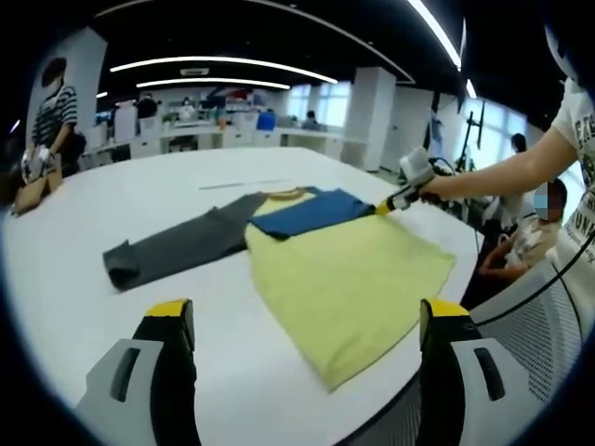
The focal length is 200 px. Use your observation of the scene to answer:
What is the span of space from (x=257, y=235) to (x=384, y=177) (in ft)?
13.89

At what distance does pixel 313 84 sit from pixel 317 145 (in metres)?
3.48

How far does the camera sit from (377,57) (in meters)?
2.89

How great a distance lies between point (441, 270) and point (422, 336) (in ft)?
0.96

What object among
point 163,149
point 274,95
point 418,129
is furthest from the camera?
point 274,95

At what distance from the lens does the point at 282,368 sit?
145 mm

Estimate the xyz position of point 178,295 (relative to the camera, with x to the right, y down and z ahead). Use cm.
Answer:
(-15.5, 9.2, 19.2)

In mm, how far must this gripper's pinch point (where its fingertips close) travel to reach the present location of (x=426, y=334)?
82

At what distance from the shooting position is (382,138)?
407.3 cm

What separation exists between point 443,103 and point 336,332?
196.88 inches

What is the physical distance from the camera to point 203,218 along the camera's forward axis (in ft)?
1.15

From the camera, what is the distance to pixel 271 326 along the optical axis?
18.6cm

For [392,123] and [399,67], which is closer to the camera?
[399,67]

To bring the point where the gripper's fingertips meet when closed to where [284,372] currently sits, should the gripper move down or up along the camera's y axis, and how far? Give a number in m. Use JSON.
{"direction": "down", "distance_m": 0.090}

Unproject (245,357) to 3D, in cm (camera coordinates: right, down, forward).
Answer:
(-5.7, 13.1, 14.9)

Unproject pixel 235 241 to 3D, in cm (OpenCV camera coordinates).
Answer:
(-11.4, 3.5, 30.6)

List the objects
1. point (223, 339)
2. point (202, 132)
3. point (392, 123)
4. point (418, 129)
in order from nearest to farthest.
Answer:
point (223, 339) < point (202, 132) < point (418, 129) < point (392, 123)

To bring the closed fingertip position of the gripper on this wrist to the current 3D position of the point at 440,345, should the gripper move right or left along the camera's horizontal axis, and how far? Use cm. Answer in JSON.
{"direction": "right", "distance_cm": 6.2}

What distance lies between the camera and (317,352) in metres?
0.16

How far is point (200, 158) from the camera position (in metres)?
0.77

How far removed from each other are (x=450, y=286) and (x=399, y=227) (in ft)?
0.66

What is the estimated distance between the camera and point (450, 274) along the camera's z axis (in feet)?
0.96

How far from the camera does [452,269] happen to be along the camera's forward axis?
0.999ft

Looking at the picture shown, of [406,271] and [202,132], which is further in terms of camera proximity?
[202,132]

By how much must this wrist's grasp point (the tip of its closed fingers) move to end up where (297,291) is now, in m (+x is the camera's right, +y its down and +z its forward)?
(-0.007, 0.039, 0.111)

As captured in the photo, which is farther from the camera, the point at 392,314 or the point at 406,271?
the point at 406,271

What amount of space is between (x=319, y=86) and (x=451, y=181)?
19.774ft
